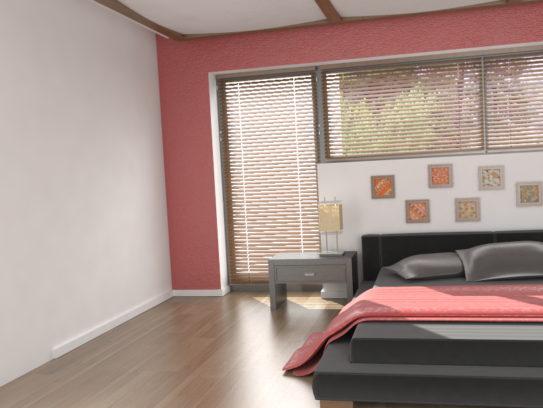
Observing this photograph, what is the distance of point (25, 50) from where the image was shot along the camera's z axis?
3.80 metres

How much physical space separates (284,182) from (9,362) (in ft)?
9.45

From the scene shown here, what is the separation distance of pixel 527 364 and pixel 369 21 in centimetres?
319

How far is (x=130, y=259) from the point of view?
197 inches

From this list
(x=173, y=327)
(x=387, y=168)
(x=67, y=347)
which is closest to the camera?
(x=67, y=347)

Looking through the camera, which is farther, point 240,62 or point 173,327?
point 240,62

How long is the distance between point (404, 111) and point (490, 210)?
1.18 metres

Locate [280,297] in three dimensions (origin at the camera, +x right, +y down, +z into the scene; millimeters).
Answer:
(81, 810, 5127)

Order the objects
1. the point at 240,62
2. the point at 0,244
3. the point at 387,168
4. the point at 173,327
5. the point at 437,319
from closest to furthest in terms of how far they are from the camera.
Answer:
1. the point at 437,319
2. the point at 0,244
3. the point at 173,327
4. the point at 387,168
5. the point at 240,62

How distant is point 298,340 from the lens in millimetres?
4039

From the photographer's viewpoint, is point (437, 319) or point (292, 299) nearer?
point (437, 319)

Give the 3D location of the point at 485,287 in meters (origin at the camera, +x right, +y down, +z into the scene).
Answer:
(1.37, 0.53, 3.75)

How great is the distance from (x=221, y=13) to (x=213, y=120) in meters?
1.44

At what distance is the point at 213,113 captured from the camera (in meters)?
5.63

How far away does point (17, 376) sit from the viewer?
361cm

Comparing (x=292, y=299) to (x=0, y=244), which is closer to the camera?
(x=0, y=244)

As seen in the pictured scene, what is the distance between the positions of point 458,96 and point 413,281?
1.88 metres

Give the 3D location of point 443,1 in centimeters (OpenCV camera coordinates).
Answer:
(126, -148, 431)

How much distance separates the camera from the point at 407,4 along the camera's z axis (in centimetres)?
434

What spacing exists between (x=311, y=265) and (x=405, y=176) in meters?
1.12

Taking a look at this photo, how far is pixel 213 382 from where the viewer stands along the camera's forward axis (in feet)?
10.9

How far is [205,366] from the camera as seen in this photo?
11.8 ft

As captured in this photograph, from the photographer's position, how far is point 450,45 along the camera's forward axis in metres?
4.98
